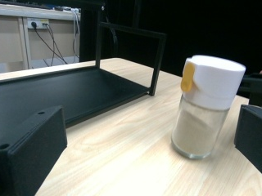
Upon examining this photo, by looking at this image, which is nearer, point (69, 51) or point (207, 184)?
point (207, 184)

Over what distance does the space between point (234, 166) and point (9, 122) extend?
30.9cm

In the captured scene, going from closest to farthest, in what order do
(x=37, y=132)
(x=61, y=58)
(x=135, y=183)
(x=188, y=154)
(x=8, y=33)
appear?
1. (x=37, y=132)
2. (x=135, y=183)
3. (x=188, y=154)
4. (x=8, y=33)
5. (x=61, y=58)

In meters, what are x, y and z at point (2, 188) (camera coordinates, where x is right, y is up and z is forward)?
(-0.040, -0.028, 0.056)

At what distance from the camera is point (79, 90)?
1.212 feet

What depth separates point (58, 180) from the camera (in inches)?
7.02

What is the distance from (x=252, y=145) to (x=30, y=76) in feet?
1.37

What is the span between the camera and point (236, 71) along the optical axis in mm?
169

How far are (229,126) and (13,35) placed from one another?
1.54 meters

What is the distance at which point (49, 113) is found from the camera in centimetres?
8.1

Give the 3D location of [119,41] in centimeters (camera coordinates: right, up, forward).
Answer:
(-9.4, 44.5, 141.5)

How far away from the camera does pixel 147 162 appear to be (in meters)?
0.21

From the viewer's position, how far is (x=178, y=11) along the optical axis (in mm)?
1027

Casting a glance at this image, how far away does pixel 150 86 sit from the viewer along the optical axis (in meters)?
0.39

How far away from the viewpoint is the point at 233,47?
0.87m

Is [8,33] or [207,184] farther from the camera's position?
[8,33]

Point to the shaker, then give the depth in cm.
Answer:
(204, 106), 19.0 cm

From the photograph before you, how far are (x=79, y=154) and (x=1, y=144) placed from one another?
16.7cm
